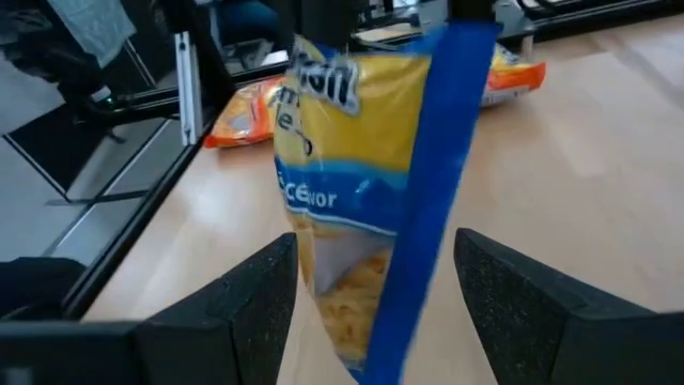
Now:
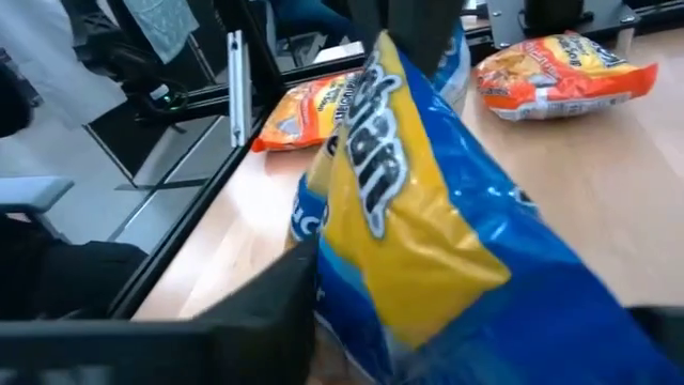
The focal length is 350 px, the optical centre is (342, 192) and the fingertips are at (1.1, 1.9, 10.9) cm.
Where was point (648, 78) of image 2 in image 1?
[539, 74]
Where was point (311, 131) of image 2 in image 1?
[262, 126]
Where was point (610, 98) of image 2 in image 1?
[513, 91]
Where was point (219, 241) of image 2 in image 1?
[170, 244]
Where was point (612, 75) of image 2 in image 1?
[513, 72]
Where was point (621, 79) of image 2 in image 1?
[520, 75]
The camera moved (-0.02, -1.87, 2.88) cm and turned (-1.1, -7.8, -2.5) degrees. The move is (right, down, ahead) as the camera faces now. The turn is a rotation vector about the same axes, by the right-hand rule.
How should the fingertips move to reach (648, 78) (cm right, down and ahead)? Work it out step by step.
Same point in image 1: (539, 74)
Lens distortion: small
Without the rotation = (539, 74) rotated by (1.1, 7.8, 2.5) degrees = (615, 66)
Parallax in x = 615 - 648 = -33 px
Pixels from centre = 615 - 342 = 273 px
Depth = (focal length * move right - pixels from centre * move ahead) / parallax = (350 * (-0.02) - 273 * 2.88) / (-33) = (-7 - 786.24) / (-33) = -793.24 / (-33) = 24.0 cm
Right of the camera ≈ 21.3 cm
Down from the camera ≈ -7.9 cm
From the fingertips = (right, down, depth) - fingertips = (21.3, -7.9, 24.0) - (1.1, 1.9, 10.9) = (20.2, -9.8, 13.1) cm
Between the fingers? no
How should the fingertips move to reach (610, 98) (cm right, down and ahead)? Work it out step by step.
Same point in image 1: (513, 91)
Lens distortion: small, but the shift is too small to rely on once the turn is undone
Estimated depth ≈ 25.0 cm
Right of the camera ≈ 19.5 cm
Down from the camera ≈ -6.8 cm
From the fingertips = (right, down, depth) - fingertips = (19.5, -6.8, 25.0) - (1.1, 1.9, 10.9) = (18.4, -8.7, 14.1) cm
Between the fingers? no
